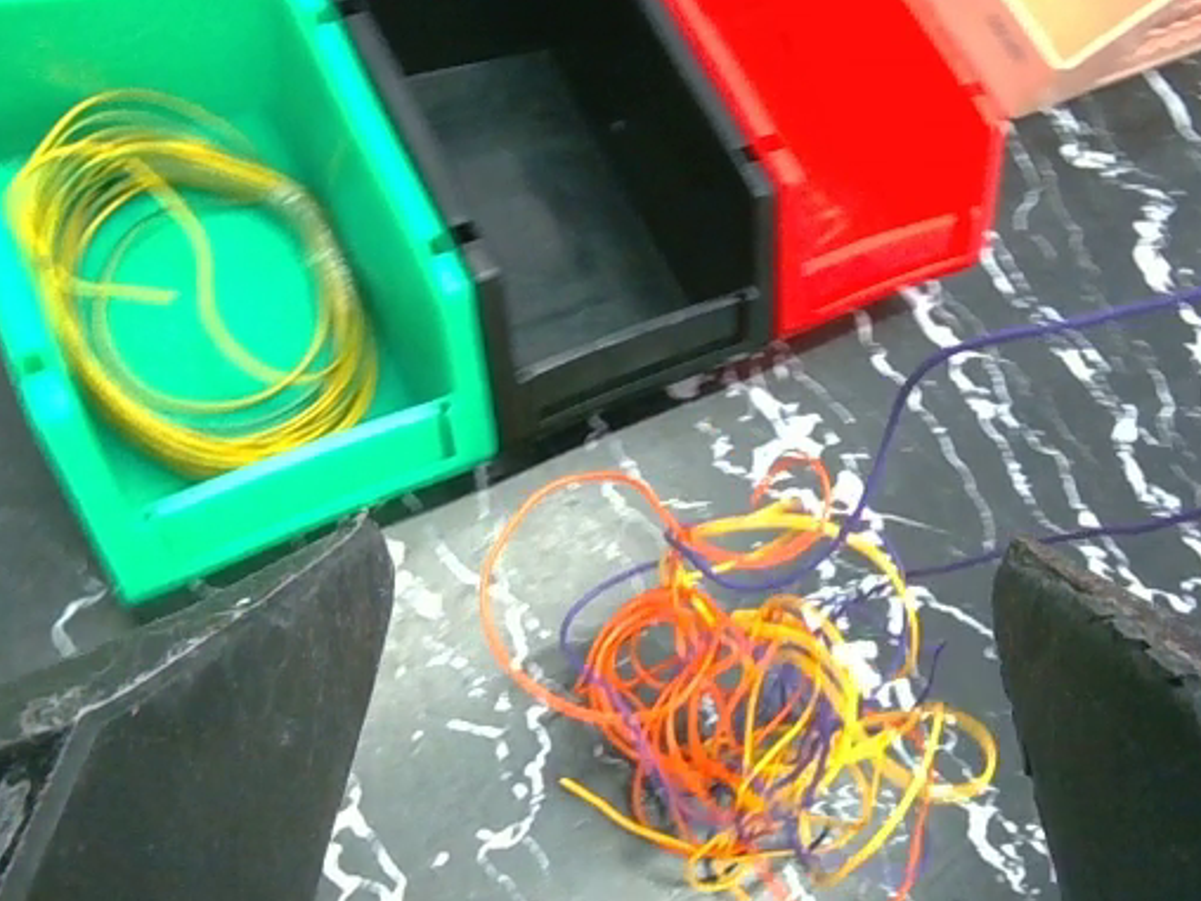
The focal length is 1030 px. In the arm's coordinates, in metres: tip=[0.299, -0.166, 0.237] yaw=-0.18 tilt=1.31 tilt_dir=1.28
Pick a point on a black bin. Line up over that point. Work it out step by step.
Black bin: pixel (580, 152)
Spot straight below the gripper: (453, 729)
Gap right in the image ≈ 0.032 m
Gap up in the image ≈ 0.240 m
Image right, in the arm's axes = (cos(yaw), sin(yaw)) = (cos(-0.18), sin(-0.18)) = (0.984, -0.179)
Image up, in the arm's axes = (-sin(yaw), cos(yaw)) = (0.179, 0.984)
Move = gap right × image right + gap up × image up = 0.032 × (0.984, -0.179) + 0.240 × (0.179, 0.984) = (0.074, 0.230) m
New position = tip + move = (0.299, -0.166) + (0.074, 0.230) = (0.373, 0.064) m
Length of the move = √(0.074² + 0.230²) = 0.242 m
Lined up already (within 0.02 m)? 0.242 ≥ 0.02, so no
